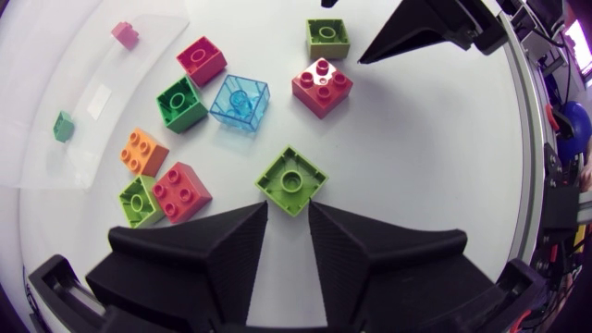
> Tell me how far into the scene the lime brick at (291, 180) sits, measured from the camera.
It's roughly 12.9 centimetres from the lens.
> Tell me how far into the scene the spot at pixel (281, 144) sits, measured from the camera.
It's roughly 14.9 centimetres from the lens.
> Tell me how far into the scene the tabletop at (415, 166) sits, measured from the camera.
It's roughly 14.0 centimetres from the lens.
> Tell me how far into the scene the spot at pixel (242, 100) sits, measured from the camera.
It's roughly 13.6 centimetres from the lens.
